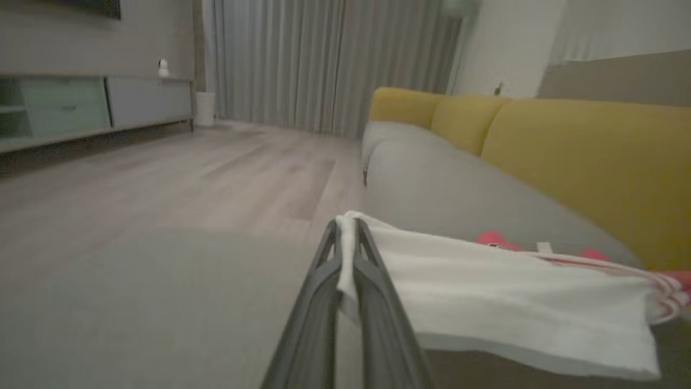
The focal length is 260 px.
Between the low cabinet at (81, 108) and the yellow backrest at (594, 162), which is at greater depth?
the low cabinet
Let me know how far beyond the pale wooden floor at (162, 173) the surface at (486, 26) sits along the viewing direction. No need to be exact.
approximately 3 ft
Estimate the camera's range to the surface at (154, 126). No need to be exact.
approximately 8 ft
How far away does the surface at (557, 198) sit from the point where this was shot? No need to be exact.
approximately 3 ft
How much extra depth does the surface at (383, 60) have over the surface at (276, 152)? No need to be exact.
approximately 3 ft
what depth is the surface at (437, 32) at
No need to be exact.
approximately 10 ft
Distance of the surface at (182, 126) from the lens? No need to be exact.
approximately 9 ft
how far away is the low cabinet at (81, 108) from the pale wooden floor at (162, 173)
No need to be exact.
approximately 2 ft
